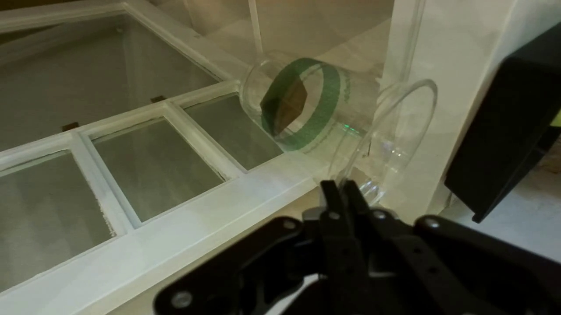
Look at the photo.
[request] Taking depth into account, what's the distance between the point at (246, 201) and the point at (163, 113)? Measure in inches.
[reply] 9.0in
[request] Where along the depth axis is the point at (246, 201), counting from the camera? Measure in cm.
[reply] 34.9cm
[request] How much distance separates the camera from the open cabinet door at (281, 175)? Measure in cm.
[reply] 38.2cm
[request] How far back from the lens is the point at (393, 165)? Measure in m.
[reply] 0.372m
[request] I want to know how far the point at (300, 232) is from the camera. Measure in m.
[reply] 0.118m
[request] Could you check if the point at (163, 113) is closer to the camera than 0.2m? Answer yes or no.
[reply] no
